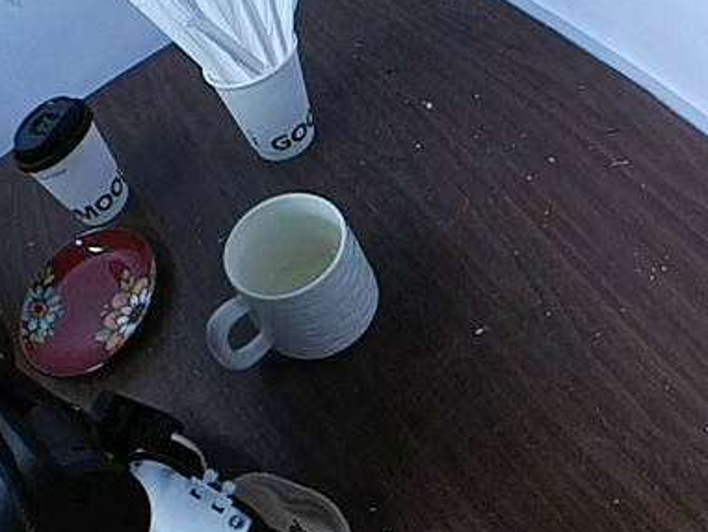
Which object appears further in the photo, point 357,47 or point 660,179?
point 357,47

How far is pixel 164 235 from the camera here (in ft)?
1.935

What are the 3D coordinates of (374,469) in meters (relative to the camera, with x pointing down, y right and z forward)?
(0.140, 0.012, 0.419)

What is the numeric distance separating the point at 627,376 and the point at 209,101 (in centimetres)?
52.6

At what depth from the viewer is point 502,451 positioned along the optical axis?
40.4 centimetres

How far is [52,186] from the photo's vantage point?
0.562 metres

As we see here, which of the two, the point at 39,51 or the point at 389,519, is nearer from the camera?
the point at 389,519

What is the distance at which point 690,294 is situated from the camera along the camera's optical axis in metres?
0.429

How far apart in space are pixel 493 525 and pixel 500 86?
0.413 metres

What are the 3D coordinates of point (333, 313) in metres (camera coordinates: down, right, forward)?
(0.033, -0.014, 0.441)

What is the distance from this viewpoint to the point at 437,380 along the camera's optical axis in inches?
17.48

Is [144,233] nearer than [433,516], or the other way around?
[433,516]

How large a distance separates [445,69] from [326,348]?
12.99 inches

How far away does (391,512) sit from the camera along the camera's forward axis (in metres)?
0.399

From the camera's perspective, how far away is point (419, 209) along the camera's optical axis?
1.748 feet

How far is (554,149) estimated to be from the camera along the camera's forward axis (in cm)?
53.7

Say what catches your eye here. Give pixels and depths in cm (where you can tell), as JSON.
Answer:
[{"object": "takeout coffee", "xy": [71, 160], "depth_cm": 54.5}, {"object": "red dish", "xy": [88, 302], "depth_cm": 55.9}, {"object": "white ribbed mug", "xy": [298, 274]}]

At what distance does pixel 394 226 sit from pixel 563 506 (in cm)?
26.6
